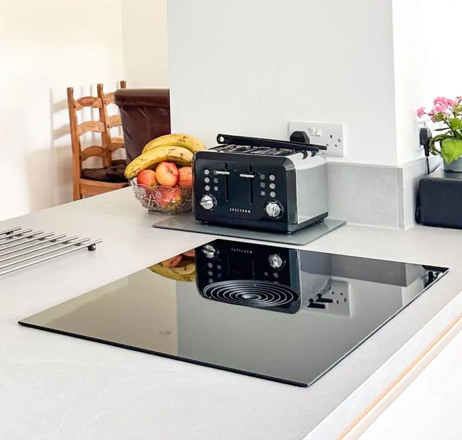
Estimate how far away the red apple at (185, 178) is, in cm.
166.5
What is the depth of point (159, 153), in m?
1.69
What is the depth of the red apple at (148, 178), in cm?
166.1
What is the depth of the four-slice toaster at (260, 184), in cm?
151.9
